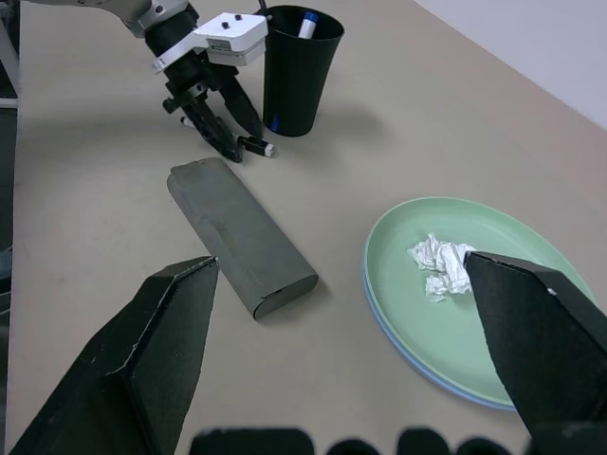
- Depth of the spot at (x=542, y=404) from the viewer? No need to be exact.
- 0.07 m
- Please tell me the depth of the spot at (x=52, y=242) as seen from the camera. No need to be exact.
- 0.29 m
- how far away is the light blue plate at (x=408, y=345) from the camera in this shot
No need to be exact.
- 0.27 m
- For this image, determine the depth of the spot at (x=149, y=211). No need to be exact.
- 0.33 m
- Along the viewing direction, how far away is the spot at (x=129, y=427)? No need to be exact.
- 0.06 m
- Find the distance between the spot at (x=585, y=383) and the camera. No need to be exact.
- 0.06 m
- farther from camera: the spot at (x=22, y=45) or the spot at (x=589, y=241)?
- The spot at (x=22, y=45)
- Taking depth into account, what's the distance between the spot at (x=22, y=45) and the light blue plate at (x=408, y=345)? No need to be exact.
- 0.56 m
